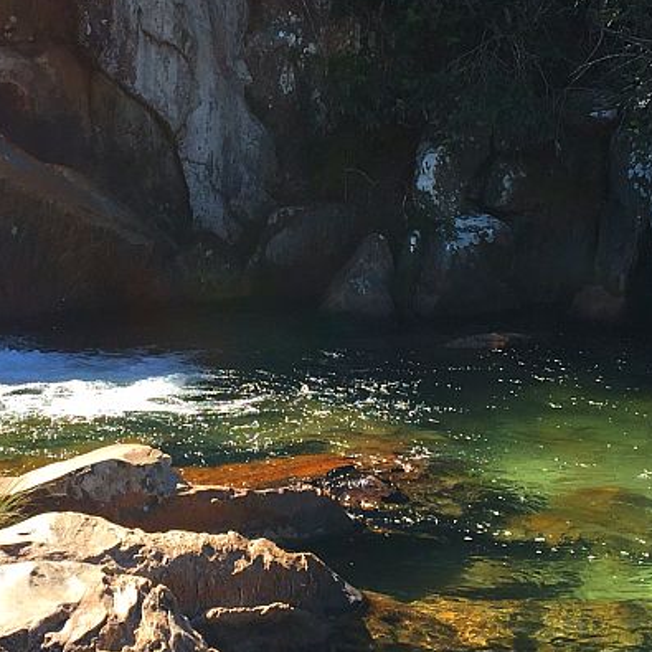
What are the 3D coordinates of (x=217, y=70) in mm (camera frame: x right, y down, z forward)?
(-1210, -2839, 13336)

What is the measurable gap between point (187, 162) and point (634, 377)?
226 inches

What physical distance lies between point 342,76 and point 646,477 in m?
7.46

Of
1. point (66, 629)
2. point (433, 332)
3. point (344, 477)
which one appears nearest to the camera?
point (66, 629)

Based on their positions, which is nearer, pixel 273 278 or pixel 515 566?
pixel 515 566

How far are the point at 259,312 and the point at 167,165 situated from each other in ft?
6.90

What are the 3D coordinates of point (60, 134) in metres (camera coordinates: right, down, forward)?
(-2.84, -2.05, 12.81)

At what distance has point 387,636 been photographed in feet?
15.0

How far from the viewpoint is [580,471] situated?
7108 mm

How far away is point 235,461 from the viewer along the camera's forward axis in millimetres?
7239

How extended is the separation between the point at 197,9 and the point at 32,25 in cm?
179

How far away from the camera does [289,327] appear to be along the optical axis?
11.6m

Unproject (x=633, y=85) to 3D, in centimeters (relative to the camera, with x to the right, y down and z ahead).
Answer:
(309, -242, 1217)

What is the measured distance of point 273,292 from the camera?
506 inches

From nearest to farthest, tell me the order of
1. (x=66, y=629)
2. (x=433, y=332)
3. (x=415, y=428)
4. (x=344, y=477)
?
(x=66, y=629), (x=344, y=477), (x=415, y=428), (x=433, y=332)

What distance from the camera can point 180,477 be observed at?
5451 mm

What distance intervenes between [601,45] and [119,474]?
9.55 m

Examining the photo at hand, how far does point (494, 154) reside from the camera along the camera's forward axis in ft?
42.2

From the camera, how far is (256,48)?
1366 cm

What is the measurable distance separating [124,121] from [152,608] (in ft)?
34.0

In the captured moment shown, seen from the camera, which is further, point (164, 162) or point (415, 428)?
point (164, 162)

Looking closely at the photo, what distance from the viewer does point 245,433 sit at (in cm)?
793

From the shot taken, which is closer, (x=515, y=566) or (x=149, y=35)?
(x=515, y=566)
